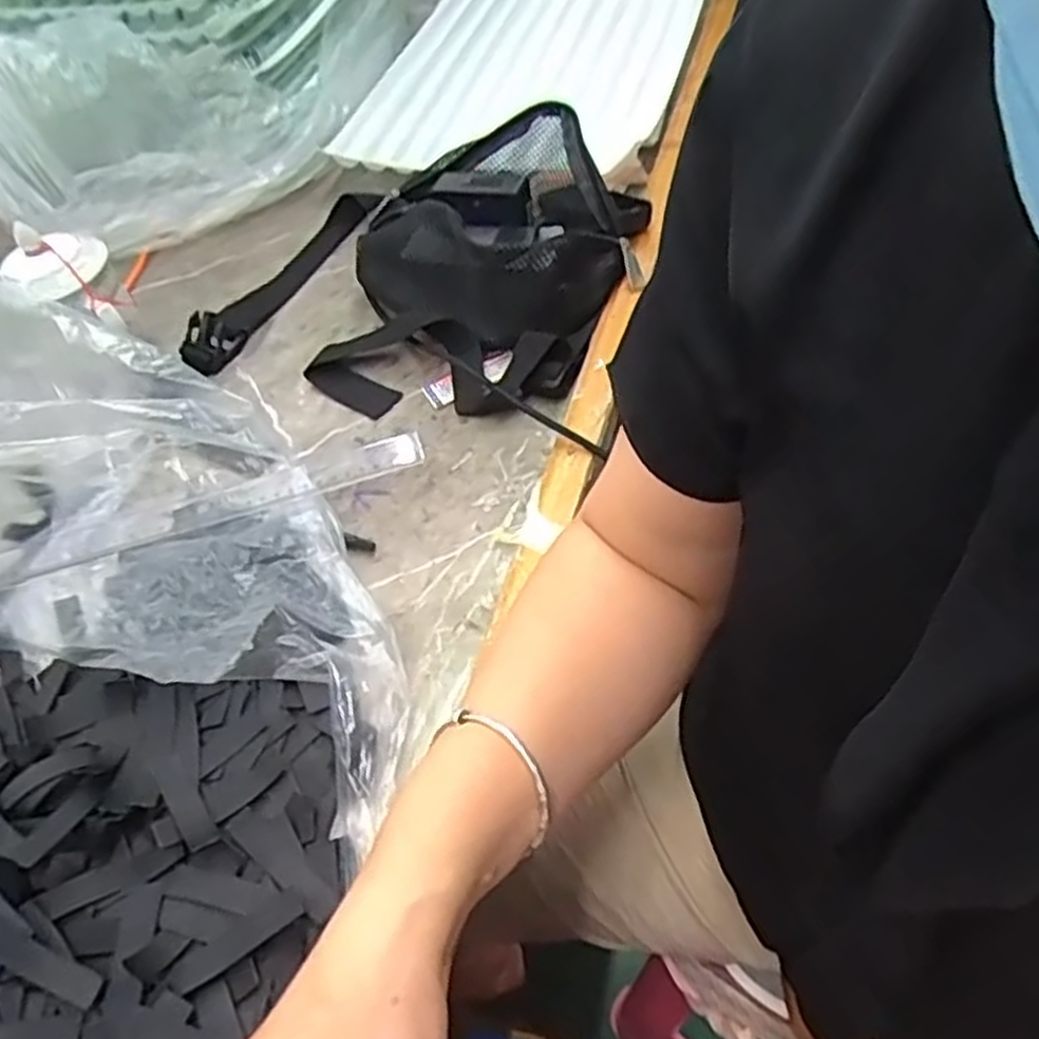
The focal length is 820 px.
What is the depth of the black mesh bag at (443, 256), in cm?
66.0
